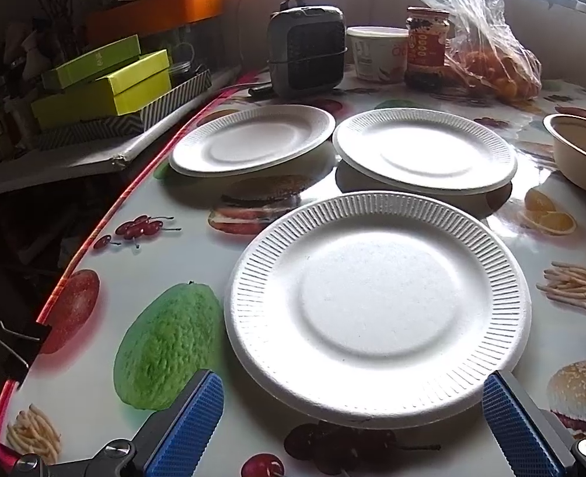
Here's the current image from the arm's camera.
range pixel (286, 117) to pixel (363, 136) (cm): 11.3
pixel (385, 39) range from camera (cm): 48.9
depth at pixel (100, 379) (cm): 18.2
straight-line distance pixel (532, 321) to pixel (494, 336) (cm): 3.6
pixel (453, 158) depth from viewpoint (cm): 30.8
pixel (286, 117) z distance from camera (cm): 41.2
depth of pixel (363, 136) (cm): 34.1
